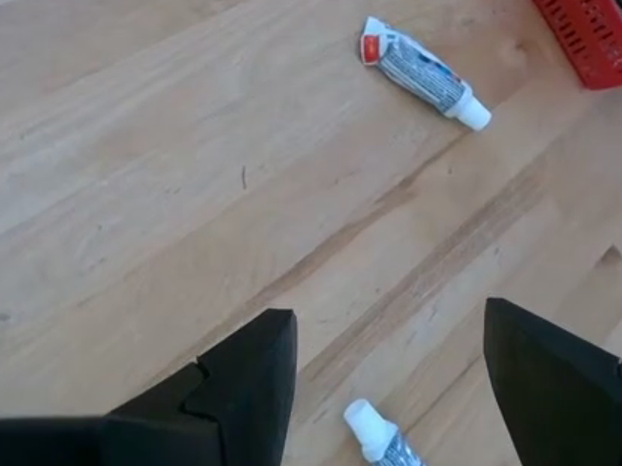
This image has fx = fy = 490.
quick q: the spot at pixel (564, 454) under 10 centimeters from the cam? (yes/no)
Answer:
yes
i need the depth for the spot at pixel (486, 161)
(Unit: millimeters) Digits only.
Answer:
329
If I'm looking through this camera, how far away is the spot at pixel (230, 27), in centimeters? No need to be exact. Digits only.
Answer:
28
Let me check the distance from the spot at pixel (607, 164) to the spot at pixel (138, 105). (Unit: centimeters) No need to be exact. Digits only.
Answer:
35
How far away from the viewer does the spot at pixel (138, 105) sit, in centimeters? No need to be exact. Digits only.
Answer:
26
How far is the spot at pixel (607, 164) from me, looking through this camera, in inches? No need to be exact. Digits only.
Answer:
15
